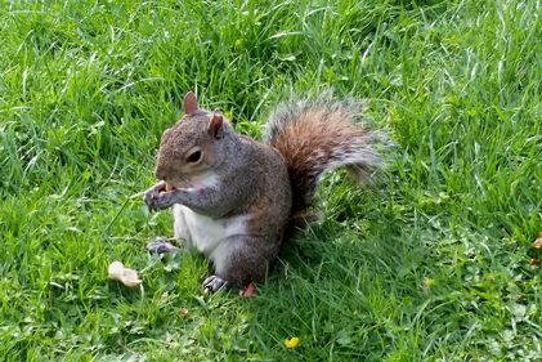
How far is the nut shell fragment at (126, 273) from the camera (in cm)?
275.8
